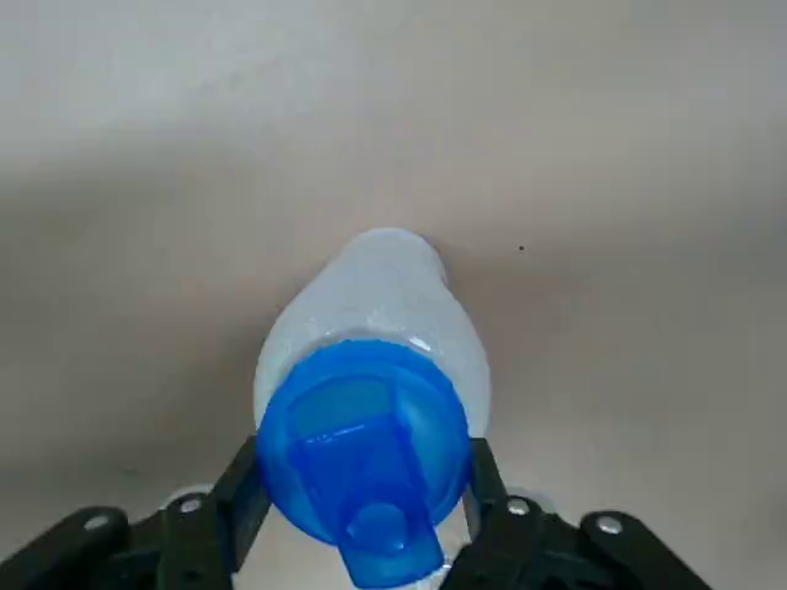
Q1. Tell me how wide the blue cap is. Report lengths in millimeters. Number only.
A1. 59

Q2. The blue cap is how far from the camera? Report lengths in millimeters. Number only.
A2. 126

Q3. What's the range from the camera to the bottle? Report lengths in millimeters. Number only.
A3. 132

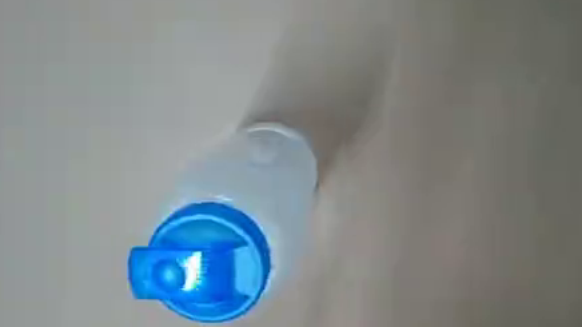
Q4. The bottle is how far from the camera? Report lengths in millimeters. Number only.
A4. 258

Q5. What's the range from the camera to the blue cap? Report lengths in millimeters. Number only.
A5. 255

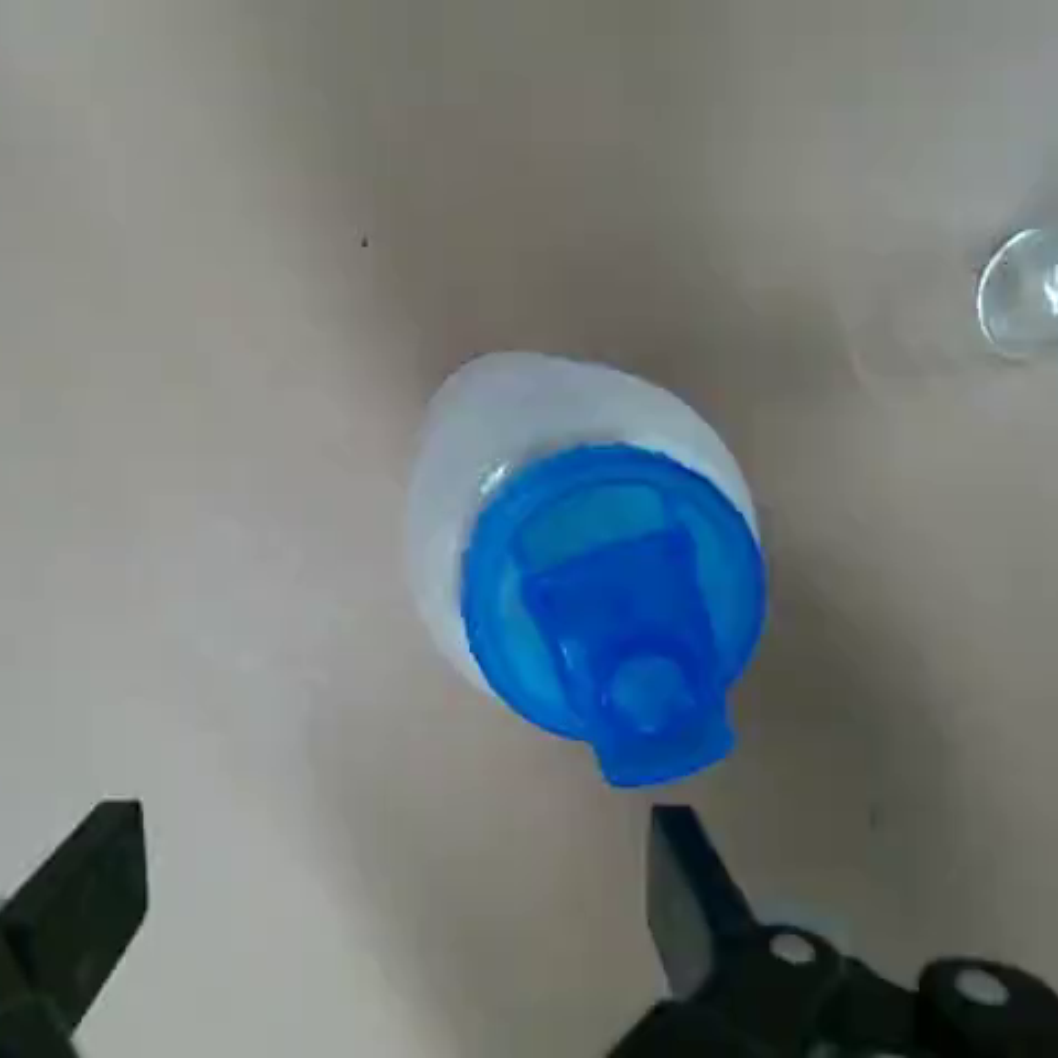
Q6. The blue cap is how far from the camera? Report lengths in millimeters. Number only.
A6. 165

